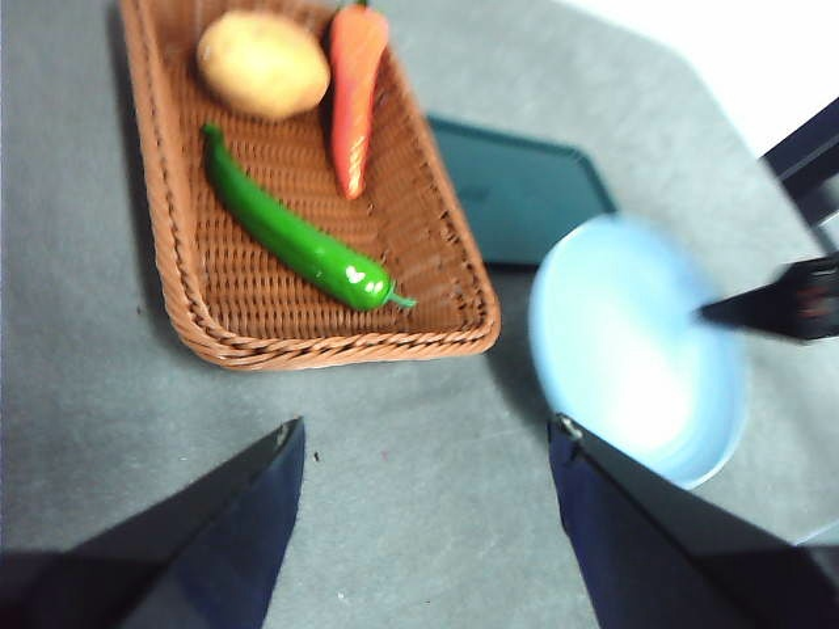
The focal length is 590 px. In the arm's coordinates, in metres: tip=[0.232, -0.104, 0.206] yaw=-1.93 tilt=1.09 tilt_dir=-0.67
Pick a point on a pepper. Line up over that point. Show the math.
Pepper: at (295, 239)
Where the gripper would land: (215, 603)
Error right in the picture ≈ -0.003 m
Error up in the picture ≈ 0.185 m
Picture right, in the arm's axes = (cos(yaw), sin(yaw)) = (cos(-1.93), sin(-1.93)) = (-0.352, -0.936)
Picture up, in the arm's axes = (-sin(yaw), cos(yaw)) = (0.936, -0.352)
Move = error right × picture right + error up × picture up = -0.003 × (-0.352, -0.936) + 0.185 × (0.936, -0.352) = (0.174, -0.062) m
Target = tip + move = (0.232, -0.104) + (0.174, -0.062) = (0.406, -0.166) m
Length of the move = √(0.174² + (-0.062)²) = 0.185 m
Already lined up (within 0.02 m)? 0.185 ≥ 0.02, so no
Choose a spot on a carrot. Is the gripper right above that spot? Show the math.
Carrot: at (355, 92)
Where the gripper would land: (215, 603)
Error right in the picture ≈ 0.015 m
Error up in the picture ≈ 0.315 m
Picture right, in the arm's axes = (cos(yaw), sin(yaw)) = (cos(-1.93), sin(-1.93)) = (-0.352, -0.936)
Picture up, in the arm's axes = (-sin(yaw), cos(yaw)) = (0.936, -0.352)
Move = error right × picture right + error up × picture up = 0.015 × (-0.352, -0.936) + 0.315 × (0.936, -0.352) = (0.290, -0.125) m
Target = tip + move = (0.232, -0.104) + (0.290, -0.125) = (0.522, -0.229) m
Length of the move = √(0.290² + (-0.125)²) = 0.316 m
Lined up (within 0.02 m)? 0.316 ≥ 0.02, so no
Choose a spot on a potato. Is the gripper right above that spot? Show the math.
Potato: at (264, 63)
Where the gripper would land: (215, 603)
Error right in the picture ≈ -0.048 m (as if seen from straight overhead; perspective puts the point's pixel right of the landing spot)
Error up in the picture ≈ 0.284 m
Picture right, in the arm's axes = (cos(yaw), sin(yaw)) = (cos(-1.93), sin(-1.93)) = (-0.352, -0.936)
Picture up, in the arm's axes = (-sin(yaw), cos(yaw)) = (0.936, -0.352)
Move = error right × picture right + error up × picture up = -0.048 × (-0.352, -0.936) + 0.284 × (0.936, -0.352) = (0.283, -0.055) m
Target = tip + move = (0.232, -0.104) + (0.283, -0.055) = (0.515, -0.159) m
Length of the move = √(0.283² + (-0.055)²) = 0.288 m
Lined up (within 0.02 m)? 0.288 ≥ 0.02, so no
